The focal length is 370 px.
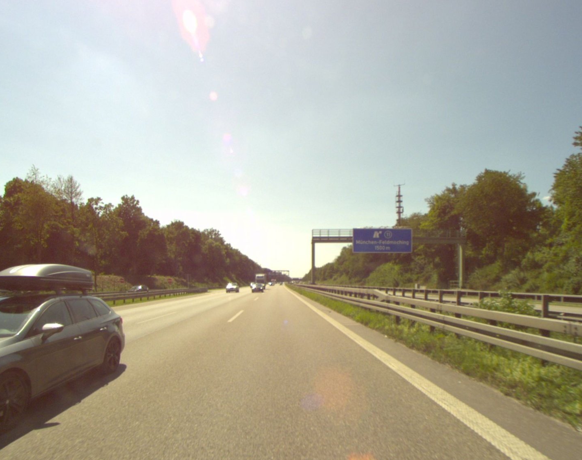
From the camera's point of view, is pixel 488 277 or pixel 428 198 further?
pixel 428 198

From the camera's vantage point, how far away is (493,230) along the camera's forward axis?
5644cm

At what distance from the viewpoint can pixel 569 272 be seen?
36714 millimetres

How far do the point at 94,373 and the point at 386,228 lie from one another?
159 ft

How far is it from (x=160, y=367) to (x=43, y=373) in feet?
10.0

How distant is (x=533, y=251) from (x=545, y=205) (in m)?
13.6

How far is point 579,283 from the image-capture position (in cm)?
3311

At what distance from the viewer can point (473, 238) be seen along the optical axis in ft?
195

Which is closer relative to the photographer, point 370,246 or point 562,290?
point 562,290

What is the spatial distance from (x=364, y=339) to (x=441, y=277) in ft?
180

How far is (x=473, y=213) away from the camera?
2202 inches

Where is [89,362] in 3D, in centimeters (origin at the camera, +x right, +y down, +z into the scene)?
(-311, 202, 536)

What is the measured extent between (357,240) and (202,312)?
3355cm

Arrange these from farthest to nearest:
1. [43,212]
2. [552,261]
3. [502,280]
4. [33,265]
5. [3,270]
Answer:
[33,265] > [3,270] > [43,212] > [502,280] > [552,261]

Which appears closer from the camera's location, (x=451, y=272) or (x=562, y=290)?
(x=562, y=290)

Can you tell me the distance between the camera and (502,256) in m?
49.0

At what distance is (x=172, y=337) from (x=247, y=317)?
625 centimetres

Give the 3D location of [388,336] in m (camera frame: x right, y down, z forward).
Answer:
(2.63, 2.90, 9.88)

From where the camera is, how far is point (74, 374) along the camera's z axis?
16.0ft

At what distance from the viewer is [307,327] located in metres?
12.7

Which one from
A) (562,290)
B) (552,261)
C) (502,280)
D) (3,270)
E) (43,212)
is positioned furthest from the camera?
(3,270)

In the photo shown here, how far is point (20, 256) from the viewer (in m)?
64.3

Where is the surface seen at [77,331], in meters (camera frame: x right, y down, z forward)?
(-3.28, 1.55, 5.38)
